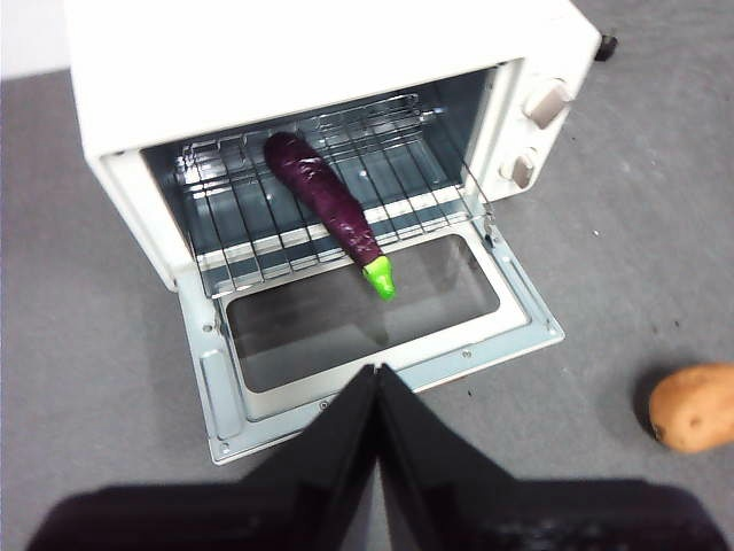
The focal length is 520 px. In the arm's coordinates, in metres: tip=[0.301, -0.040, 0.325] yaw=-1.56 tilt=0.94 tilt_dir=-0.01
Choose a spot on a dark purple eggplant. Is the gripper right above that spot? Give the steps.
Dark purple eggplant: at (323, 198)
Spot straight below the gripper: (365, 549)
Offset right in the picture ≈ -0.036 m
Offset up in the picture ≈ 0.229 m
Picture right, in the arm's axes = (cos(yaw), sin(yaw)) = (cos(-1.56), sin(-1.56)) = (0.011, -1.000)
Picture up, in the arm's axes = (-sin(yaw), cos(yaw)) = (1.000, 0.011)
Move = offset right × picture right + offset up × picture up = -0.036 × (0.011, -1.000) + 0.229 × (1.000, 0.011) = (0.229, 0.039) m
New position = tip + move = (0.301, -0.040) + (0.229, 0.039) = (0.530, -0.001) m
Length of the move = √(0.229² + 0.039²) = 0.232 m
Lined up (within 0.02 m)? 0.232 ≥ 0.02, so no
